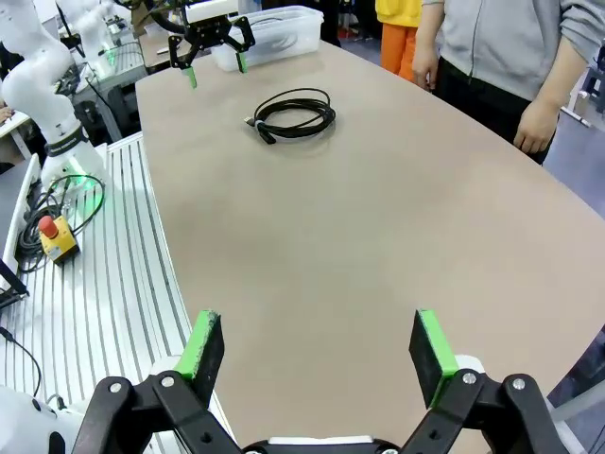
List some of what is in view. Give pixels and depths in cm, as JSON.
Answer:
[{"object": "yellow emergency-stop box", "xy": [52, 237], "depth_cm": 60.4}, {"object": "coil", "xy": [294, 113], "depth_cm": 64.5}]

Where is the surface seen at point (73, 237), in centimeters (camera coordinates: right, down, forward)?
(-51.8, 0.7, 64.7)

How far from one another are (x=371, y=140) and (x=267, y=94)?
29.6 centimetres

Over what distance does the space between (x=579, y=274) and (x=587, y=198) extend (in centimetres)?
194.2

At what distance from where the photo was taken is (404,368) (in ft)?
1.001

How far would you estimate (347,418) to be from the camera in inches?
10.97

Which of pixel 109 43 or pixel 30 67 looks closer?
pixel 30 67

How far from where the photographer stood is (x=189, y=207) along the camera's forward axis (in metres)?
0.488

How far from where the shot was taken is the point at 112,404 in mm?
78

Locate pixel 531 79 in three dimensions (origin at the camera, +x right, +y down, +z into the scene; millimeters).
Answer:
(521, -355, 602)

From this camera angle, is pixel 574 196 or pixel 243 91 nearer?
pixel 574 196

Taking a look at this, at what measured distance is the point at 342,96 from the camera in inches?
26.83

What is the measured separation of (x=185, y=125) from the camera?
2.189 ft

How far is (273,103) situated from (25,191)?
30.79 inches

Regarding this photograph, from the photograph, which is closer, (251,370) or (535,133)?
(251,370)

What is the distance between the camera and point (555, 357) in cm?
28.1

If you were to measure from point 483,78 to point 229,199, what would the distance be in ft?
2.214

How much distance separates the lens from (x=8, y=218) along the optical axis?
2.224 ft
